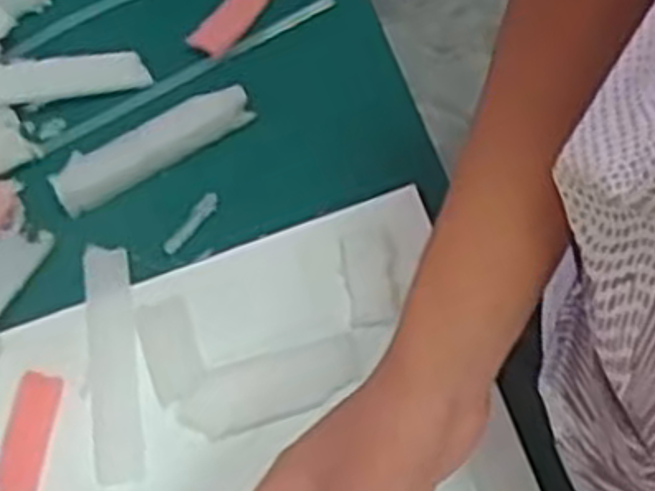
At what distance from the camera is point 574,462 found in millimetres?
495

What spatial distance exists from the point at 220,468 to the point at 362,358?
108 mm

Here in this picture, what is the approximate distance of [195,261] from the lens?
0.739m

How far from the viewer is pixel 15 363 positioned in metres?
0.714

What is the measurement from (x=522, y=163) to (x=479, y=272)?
49mm

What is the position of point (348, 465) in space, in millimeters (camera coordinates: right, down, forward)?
(9, 89, 456)

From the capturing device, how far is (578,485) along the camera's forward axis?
494 mm

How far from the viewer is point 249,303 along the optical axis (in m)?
0.708

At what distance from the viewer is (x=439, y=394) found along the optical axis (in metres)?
0.461

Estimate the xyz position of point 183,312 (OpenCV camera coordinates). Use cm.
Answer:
(-8.9, 4.1, 70.9)

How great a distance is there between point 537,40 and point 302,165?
0.347 m

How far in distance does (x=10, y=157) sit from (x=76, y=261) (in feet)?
0.290

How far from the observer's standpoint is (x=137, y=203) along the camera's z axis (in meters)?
0.756

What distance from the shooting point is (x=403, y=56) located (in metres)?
1.652

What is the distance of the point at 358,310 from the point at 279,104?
6.82 inches

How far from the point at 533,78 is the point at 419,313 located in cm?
11.0

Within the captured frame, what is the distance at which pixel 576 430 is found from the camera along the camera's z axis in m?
0.498

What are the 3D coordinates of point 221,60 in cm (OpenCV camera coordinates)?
(-7.4, -13.1, 78.3)
